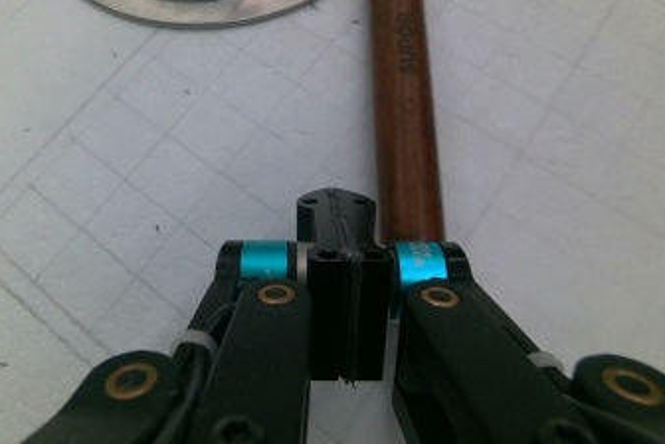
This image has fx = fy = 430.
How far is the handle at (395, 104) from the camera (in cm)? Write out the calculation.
Real span ≈ 1.6 cm
Edges: (374, 106), (430, 102)
Span in pixels = √((430 − 374)² + (106 − 102)²) = 56 px
Distance = focal length × real span / span in pixels = 430 × 1.6 / 56 = 12.3 cm
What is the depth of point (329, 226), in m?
0.083
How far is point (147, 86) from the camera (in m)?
0.145
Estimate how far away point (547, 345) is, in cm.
11.3
